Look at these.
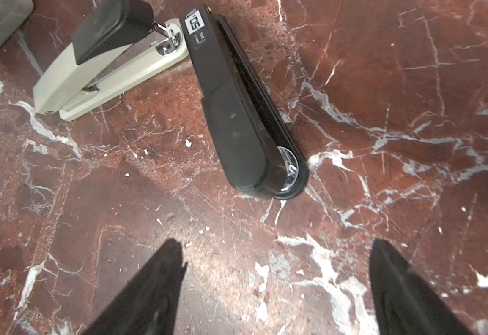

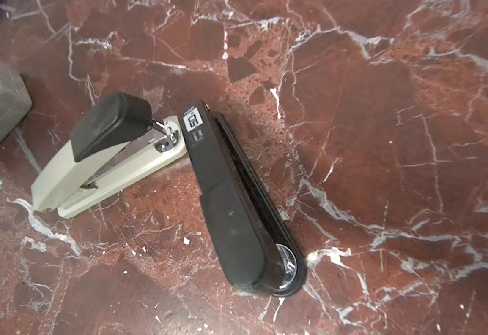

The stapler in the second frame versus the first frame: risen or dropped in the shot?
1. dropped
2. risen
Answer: 1. dropped
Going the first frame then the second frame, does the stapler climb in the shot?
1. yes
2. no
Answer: 2. no
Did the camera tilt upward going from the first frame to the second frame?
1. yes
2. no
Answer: 1. yes
